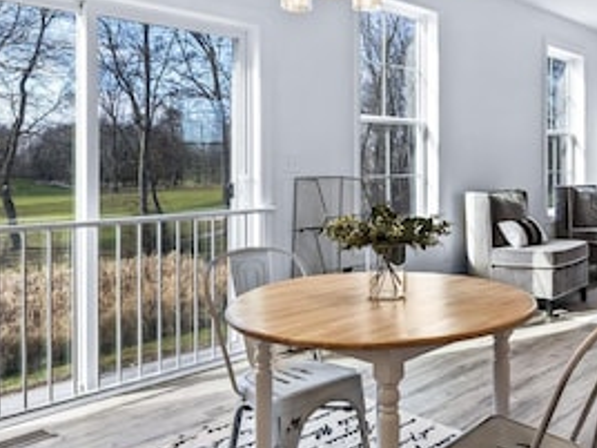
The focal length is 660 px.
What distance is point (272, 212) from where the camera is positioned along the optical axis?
414cm

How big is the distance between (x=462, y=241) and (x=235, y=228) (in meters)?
2.28

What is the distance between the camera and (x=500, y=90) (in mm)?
5815

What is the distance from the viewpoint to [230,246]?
414 centimetres

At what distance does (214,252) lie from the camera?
415cm

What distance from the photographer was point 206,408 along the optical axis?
3.44 m

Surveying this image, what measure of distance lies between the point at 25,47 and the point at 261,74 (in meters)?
1.22

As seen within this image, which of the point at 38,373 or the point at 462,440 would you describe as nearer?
the point at 462,440

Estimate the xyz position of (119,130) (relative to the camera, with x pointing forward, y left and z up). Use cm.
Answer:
(373, 90, 51)

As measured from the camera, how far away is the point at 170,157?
390 centimetres

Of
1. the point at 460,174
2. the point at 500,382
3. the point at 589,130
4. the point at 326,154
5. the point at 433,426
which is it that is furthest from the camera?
the point at 589,130

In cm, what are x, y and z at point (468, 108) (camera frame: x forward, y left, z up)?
(554, -149, 101)

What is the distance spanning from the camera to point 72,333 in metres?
3.67

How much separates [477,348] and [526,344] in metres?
0.36

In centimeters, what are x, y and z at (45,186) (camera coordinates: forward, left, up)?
(355, 118, 20)

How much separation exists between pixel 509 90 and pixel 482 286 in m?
4.18

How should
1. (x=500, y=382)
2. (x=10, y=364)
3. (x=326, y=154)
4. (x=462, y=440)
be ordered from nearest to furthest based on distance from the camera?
(x=462, y=440) < (x=500, y=382) < (x=10, y=364) < (x=326, y=154)

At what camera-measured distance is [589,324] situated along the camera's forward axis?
14.8 ft

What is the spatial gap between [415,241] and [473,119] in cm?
385

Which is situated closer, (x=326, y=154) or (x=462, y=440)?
(x=462, y=440)

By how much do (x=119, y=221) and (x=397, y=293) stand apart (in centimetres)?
194

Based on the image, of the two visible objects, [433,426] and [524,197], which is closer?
[433,426]

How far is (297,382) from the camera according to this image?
88.1 inches
